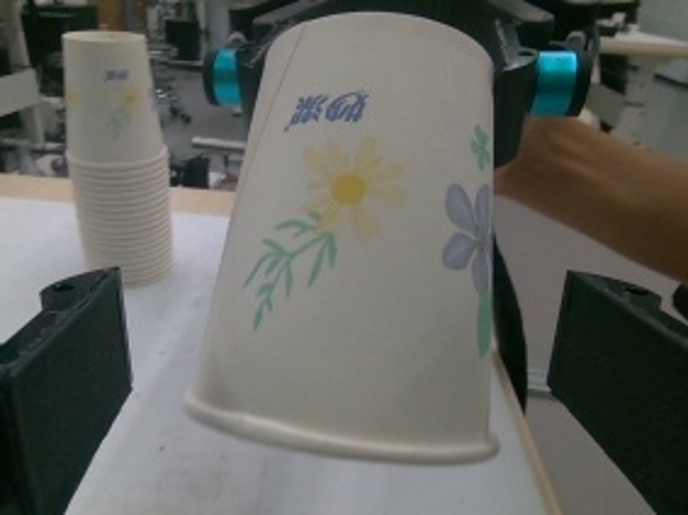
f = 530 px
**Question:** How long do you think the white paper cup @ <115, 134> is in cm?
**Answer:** 8.2 centimeters

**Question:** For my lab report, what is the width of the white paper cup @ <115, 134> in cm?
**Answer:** 5.8 centimeters

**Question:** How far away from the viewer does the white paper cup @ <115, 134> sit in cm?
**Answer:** 36.1 centimeters

